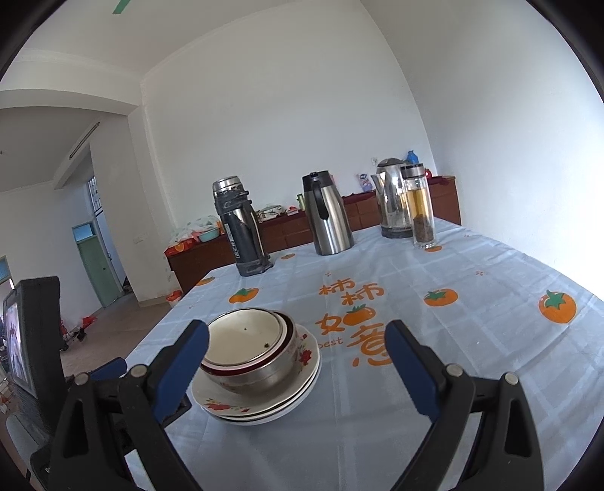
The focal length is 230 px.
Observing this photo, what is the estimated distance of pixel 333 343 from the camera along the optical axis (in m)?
0.328

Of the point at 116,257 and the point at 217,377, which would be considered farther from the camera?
the point at 116,257

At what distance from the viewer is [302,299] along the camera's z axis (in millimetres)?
498

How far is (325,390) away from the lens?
247 millimetres

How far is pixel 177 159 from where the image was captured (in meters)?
2.733

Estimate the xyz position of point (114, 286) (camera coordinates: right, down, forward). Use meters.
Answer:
(-4.874, 0.754, 4.807)

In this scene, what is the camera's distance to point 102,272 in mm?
4520

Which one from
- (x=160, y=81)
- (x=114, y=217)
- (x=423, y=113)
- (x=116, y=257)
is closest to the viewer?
(x=423, y=113)

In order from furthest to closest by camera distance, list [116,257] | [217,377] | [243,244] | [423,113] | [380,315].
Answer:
[116,257]
[423,113]
[243,244]
[380,315]
[217,377]

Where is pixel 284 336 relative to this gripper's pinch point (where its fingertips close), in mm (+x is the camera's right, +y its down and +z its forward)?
(-13, 51, 119)

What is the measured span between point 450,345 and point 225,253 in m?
2.583

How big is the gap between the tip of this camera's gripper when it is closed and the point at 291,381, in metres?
0.147

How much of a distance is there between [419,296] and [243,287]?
1.601 ft

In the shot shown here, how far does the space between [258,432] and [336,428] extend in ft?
0.289

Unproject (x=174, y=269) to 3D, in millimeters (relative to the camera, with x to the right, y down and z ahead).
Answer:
(-1583, 144, 2741)

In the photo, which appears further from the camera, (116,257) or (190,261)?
(116,257)

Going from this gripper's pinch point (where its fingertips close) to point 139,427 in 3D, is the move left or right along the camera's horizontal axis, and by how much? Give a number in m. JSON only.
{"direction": "left", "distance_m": 0.047}

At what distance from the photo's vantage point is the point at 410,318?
0.316 metres

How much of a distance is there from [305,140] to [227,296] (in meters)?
2.407

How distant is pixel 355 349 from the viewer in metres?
0.300

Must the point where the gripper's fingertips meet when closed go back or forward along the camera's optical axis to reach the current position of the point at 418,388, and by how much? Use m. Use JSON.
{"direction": "back", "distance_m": 0.058}

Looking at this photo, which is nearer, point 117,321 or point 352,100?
point 352,100

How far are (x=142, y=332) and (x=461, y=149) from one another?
4.368 meters

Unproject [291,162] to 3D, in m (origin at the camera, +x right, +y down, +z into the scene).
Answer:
(-0.051, -1.144, 2.602)

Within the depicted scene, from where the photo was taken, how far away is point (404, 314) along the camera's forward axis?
33.4 cm

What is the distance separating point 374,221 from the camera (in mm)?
2332

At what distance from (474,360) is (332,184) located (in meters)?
0.617
